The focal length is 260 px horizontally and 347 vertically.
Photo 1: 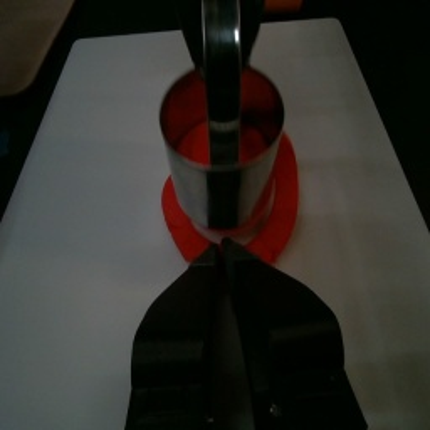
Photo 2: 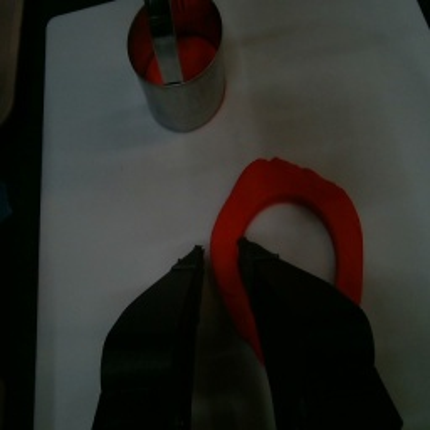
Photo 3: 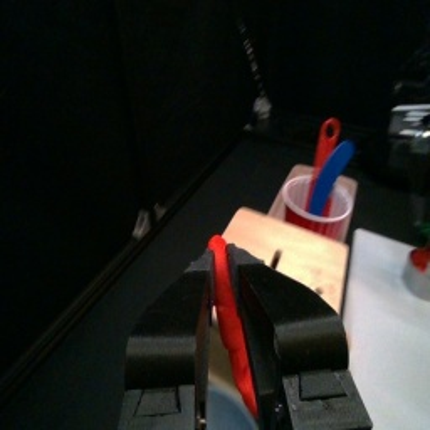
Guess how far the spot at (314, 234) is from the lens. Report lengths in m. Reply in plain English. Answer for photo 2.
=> The distance from the camera to the spot at (314, 234) is 0.143 m.
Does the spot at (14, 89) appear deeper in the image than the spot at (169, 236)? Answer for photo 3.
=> no
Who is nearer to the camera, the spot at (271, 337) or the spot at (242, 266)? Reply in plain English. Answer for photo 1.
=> Comparing the spot at (271, 337) and the spot at (242, 266), the smaller distance from the camera belongs to the spot at (271, 337).
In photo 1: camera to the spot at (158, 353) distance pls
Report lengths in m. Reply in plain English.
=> Along the camera's viewing axis, the spot at (158, 353) is 0.070 m out.
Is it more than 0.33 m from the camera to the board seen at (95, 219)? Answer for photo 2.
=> no
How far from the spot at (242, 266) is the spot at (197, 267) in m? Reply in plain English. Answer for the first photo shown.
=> The Euclidean distance from the spot at (197, 267) to the spot at (242, 266) measures 0.021 m.
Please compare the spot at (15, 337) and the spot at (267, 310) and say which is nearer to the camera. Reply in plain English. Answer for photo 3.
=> Between the spot at (15, 337) and the spot at (267, 310), the one that comes first in depth is the spot at (267, 310).
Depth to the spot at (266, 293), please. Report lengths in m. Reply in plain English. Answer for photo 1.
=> The estimated depth of the spot at (266, 293) from the camera is 0.090 m.
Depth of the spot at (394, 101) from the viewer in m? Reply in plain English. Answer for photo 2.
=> The camera depth at the spot at (394, 101) is 0.162 m.
